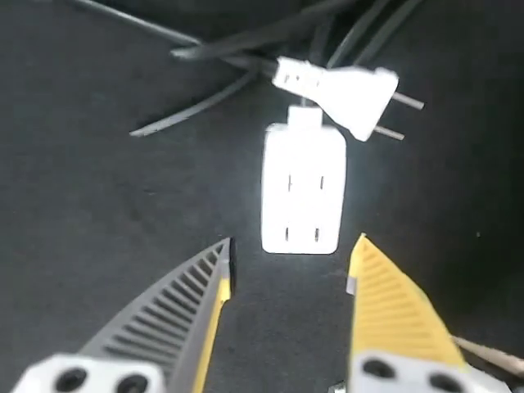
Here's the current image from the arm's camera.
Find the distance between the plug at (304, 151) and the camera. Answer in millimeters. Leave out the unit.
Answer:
133
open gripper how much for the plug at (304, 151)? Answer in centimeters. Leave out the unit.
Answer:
3.0
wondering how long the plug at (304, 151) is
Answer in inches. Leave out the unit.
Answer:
2.2
